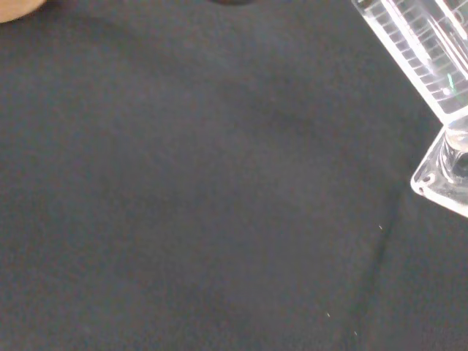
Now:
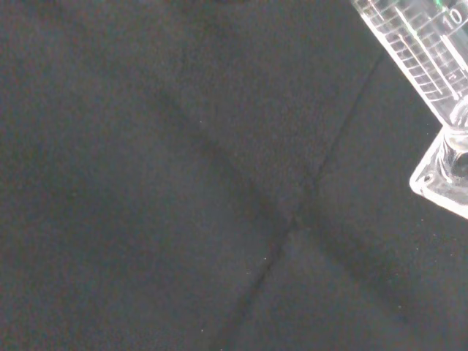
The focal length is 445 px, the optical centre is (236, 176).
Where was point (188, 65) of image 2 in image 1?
[246, 50]
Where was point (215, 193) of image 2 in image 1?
[305, 171]
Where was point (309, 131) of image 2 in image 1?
[396, 83]
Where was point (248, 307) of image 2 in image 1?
[371, 284]
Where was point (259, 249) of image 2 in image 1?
[368, 220]
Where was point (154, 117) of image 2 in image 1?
[224, 109]
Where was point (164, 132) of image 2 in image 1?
[238, 122]
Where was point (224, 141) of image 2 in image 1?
[302, 116]
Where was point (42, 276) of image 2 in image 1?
[151, 285]
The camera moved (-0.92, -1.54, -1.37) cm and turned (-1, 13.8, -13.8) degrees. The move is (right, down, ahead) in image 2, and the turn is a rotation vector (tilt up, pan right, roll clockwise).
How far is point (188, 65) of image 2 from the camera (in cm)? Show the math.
Same point in image 1: (246, 50)
Lens distortion: small
With the camera's turn undone = (246, 50) rotated by (1, -13.8, 13.8) degrees = (170, 33)
Parallax in y = 33 - 65 = -32 px
Pixels from centre = 33 - 176 = -143 px
Depth = (focal length × move down - pixels from centre × move ahead) / parallax = (445 × (-1.54) - (-143) × (-1.37)) / (-32) = (-685.3 - 195.91) / (-32) = -881.21 / (-32) = 27.5 cm
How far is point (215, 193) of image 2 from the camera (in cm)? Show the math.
Same point in image 1: (305, 171)
Lens distortion: small
With the camera's turn undone = (305, 171) rotated by (1, -13.8, 13.8) degrees = (198, 167)
Parallax in y = 167 - 193 = -26 px
Pixels from centre = 167 - 176 = -9 px
Depth = (focal length × move down - pixels from centre × move ahead) / parallax = (445 × (-1.54) - (-9) × (-1.37)) / (-26) = (-685.3 - 12.33) / (-26) = -697.63 / (-26) = 26.8 cm
